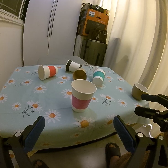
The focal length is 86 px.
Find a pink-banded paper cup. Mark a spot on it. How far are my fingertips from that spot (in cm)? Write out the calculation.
Where the fingertips would meet: pixel (79, 115), depth ~ 13.1 cm
Pink-banded paper cup: pixel (82, 95), depth ~ 22.8 cm
Ahead = object depth - fingertip depth = 22.8 - 13.1 = 9.7 cm
Right of the fingertips ~ 0.8 cm
Down from the fingertips ~ -2.8 cm
Distance = sqrt(ahead**2 + right**2 + down**2) = sqrt(9.7**2 + 0.8**2 + (-2.8)**2) = 10.1 cm
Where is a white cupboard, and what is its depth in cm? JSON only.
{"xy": [51, 30], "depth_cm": 116.0}
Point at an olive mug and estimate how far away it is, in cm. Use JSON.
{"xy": [139, 91], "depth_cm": 37.0}
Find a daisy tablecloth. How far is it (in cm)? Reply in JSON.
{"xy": [23, 97], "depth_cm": 28.6}
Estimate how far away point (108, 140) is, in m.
0.612
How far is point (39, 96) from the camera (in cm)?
30.8
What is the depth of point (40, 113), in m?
0.248
